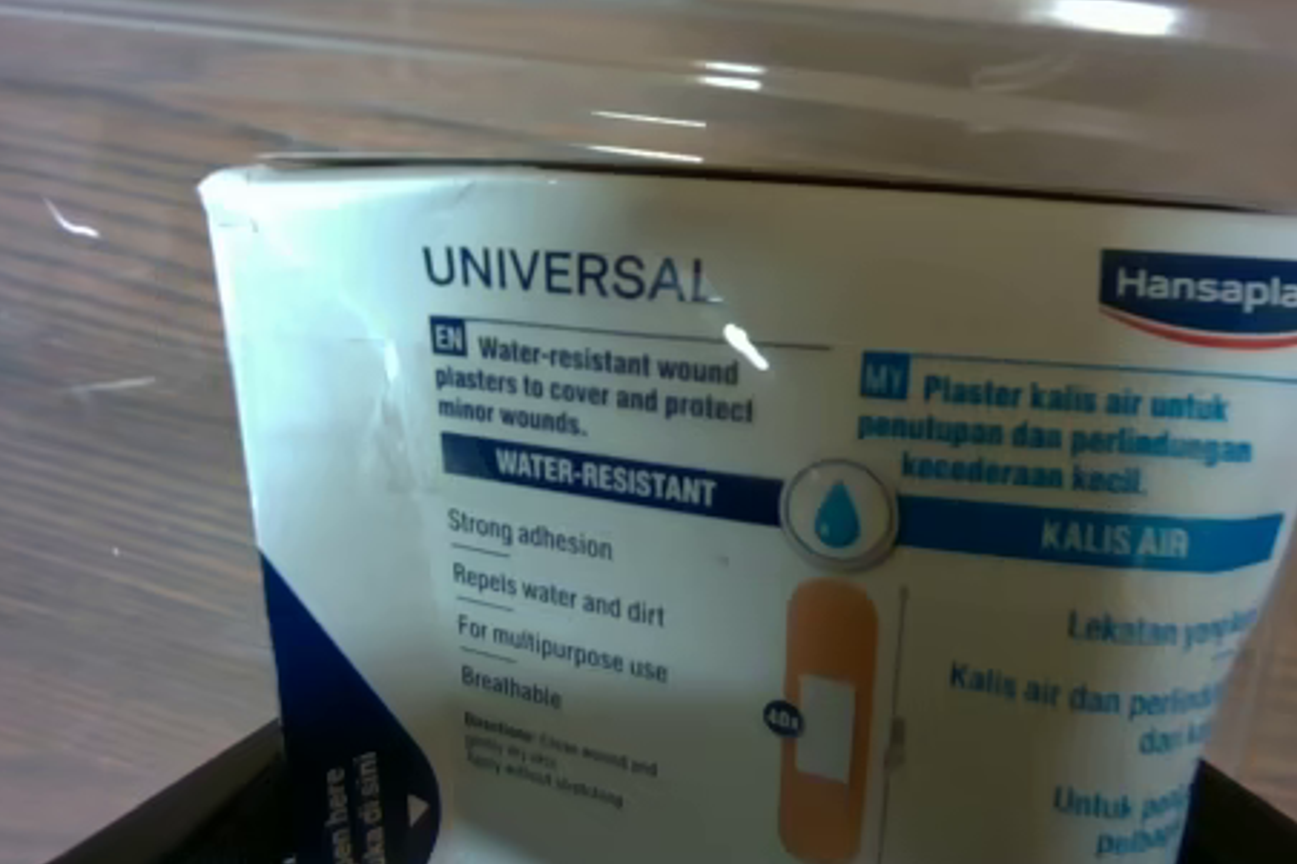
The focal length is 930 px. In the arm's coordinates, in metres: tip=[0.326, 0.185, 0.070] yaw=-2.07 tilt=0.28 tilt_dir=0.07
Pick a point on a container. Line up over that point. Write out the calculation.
Container: at (64, 47)
Spot straight below the gripper: (695, 742)
Error right in the picture ~ -0.140 m
Error up in the picture ~ 0.085 m
Picture right, in the arm's axes = (cos(yaw), sin(yaw)) = (cos(-2.07), sin(-2.07)) = (-0.479, -0.878)
Picture up, in the arm's axes = (-sin(yaw), cos(yaw)) = (0.878, -0.479)
Move = error right * picture right + error up * picture up = -0.140 * (-0.479, -0.878) + 0.085 * (0.878, -0.479) = (0.142, 0.082) m
Goal = tip + move = (0.326, 0.185) + (0.142, 0.082) = (0.468, 0.267) m
Distance to move = sqrt(0.142**2 + 0.082**2) = 0.164 m
Lined up before the move (within 0.02 m)? 0.164 >= 0.02, so no
